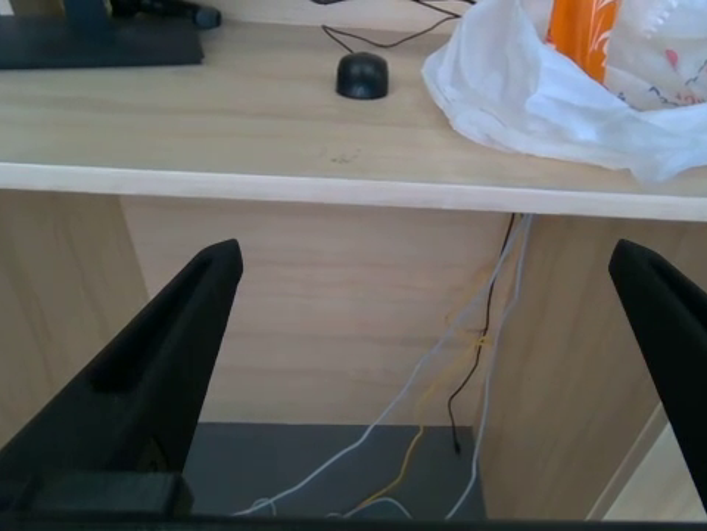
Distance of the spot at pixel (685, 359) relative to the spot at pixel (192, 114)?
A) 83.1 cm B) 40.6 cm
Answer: B)
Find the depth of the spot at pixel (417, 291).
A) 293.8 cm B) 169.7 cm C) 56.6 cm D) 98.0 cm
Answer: D)
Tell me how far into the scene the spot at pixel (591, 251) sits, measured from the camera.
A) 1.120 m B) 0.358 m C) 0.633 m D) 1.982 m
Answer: C)
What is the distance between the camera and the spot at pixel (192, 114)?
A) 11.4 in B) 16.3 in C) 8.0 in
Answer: B)
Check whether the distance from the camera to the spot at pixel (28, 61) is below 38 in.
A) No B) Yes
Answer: B)
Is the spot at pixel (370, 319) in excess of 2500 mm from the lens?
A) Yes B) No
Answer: B)
